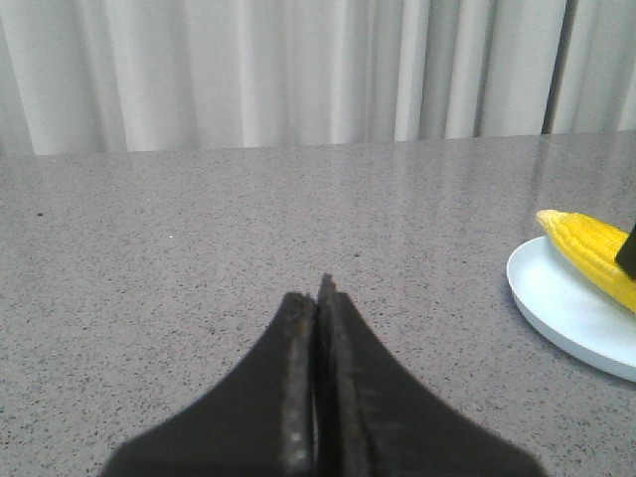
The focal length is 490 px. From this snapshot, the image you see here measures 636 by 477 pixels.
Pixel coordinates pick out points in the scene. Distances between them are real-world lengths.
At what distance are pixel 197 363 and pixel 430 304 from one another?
18.4cm

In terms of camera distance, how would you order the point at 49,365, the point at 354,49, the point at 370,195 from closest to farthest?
the point at 49,365, the point at 370,195, the point at 354,49

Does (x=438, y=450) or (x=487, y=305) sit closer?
(x=438, y=450)

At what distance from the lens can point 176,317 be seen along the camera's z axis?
14.93 inches

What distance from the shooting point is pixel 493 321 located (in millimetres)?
371

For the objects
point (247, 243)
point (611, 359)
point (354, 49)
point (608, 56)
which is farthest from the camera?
point (608, 56)

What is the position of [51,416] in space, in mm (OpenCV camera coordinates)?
(-161, 121, 295)

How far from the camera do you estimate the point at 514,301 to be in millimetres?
392

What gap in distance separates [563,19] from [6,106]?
83.2 centimetres

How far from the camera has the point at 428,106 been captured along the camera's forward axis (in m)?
0.78

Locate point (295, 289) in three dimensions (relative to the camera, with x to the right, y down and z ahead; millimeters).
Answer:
(-20, 62, 412)

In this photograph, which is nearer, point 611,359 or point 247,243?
point 611,359

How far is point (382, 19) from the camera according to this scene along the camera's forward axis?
0.71m

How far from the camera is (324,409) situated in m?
0.09

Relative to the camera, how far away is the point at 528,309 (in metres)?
0.35

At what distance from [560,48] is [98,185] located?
703 millimetres

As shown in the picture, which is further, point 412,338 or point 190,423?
point 412,338

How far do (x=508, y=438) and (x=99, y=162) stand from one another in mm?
628

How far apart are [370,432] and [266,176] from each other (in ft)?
1.94

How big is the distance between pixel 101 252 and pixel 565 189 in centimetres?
52.7

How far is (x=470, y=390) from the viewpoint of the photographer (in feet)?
1.02

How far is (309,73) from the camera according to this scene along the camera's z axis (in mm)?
732

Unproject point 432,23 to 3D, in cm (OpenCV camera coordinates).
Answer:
(16.7, -28.3, 71.8)
